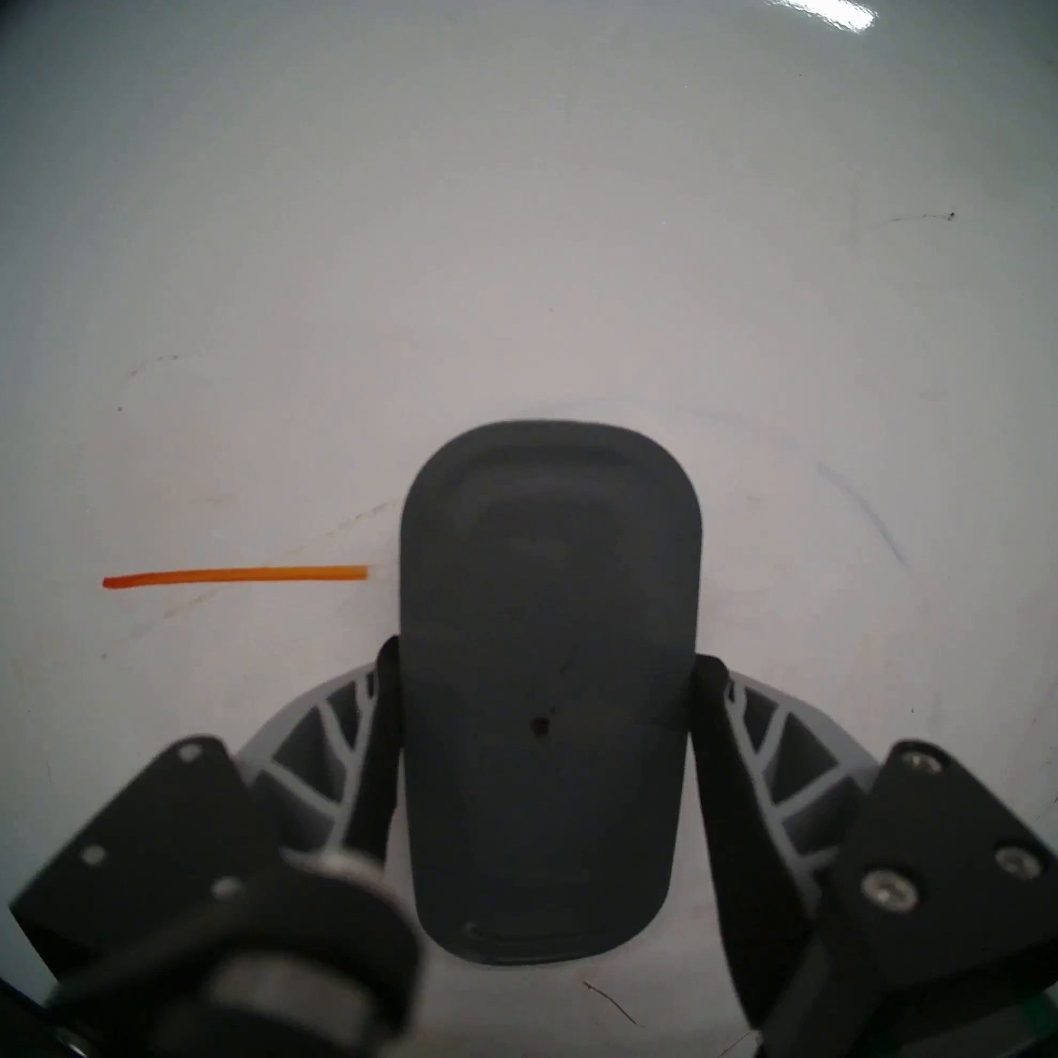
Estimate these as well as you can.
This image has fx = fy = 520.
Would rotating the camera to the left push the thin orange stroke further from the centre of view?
no
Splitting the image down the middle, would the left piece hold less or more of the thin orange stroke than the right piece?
more
